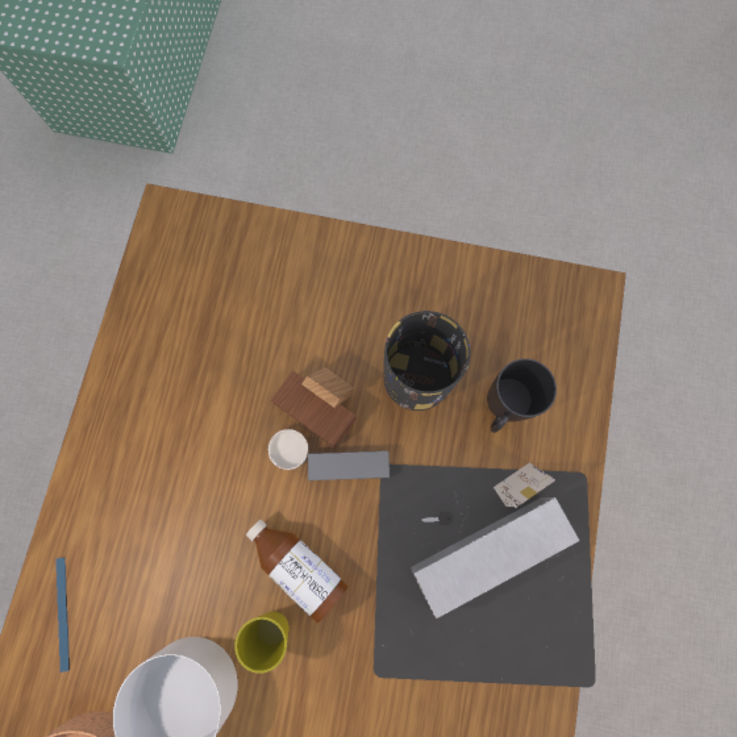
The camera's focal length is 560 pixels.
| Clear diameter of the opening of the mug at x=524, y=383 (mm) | 80 |
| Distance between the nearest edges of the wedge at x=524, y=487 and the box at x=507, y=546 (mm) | 13 |
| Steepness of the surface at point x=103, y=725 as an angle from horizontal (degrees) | 89 |
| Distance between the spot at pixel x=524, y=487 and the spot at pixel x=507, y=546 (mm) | 93 |
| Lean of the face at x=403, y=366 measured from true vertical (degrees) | 90 |
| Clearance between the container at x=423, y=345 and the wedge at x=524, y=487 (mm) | 153 |
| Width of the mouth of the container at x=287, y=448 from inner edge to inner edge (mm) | 59 |
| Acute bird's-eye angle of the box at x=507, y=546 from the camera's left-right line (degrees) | 27 |
